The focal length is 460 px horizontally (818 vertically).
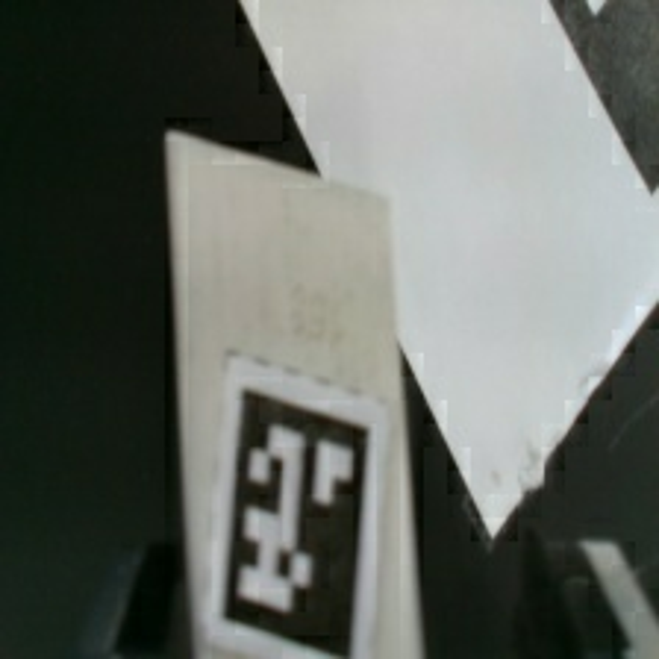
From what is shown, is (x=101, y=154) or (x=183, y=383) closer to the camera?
(x=183, y=383)

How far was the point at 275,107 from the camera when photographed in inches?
4.31

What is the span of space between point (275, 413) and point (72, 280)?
6.9 centimetres

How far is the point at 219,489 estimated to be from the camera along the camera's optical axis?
0.241 ft

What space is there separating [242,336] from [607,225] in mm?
81

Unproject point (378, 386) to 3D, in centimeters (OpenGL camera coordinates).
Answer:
(0.7, -0.5, -7.2)

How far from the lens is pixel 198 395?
74 millimetres

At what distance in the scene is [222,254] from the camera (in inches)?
2.93

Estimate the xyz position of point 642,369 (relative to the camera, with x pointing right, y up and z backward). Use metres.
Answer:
(0.067, -0.006, -0.102)

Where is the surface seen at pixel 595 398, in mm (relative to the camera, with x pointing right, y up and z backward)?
(57, -9, -102)

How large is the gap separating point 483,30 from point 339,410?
0.212 ft

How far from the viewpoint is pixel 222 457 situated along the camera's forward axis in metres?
0.074

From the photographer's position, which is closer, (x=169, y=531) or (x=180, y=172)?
(x=180, y=172)

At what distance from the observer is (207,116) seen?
0.364 ft

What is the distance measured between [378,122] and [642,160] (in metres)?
0.058

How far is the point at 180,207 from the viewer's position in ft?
0.246

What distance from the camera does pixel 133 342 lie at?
0.112 m

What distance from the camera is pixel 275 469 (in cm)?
7.3

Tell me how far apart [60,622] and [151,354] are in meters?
0.043

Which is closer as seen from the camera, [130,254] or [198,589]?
[198,589]

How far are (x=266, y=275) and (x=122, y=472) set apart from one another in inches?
2.36
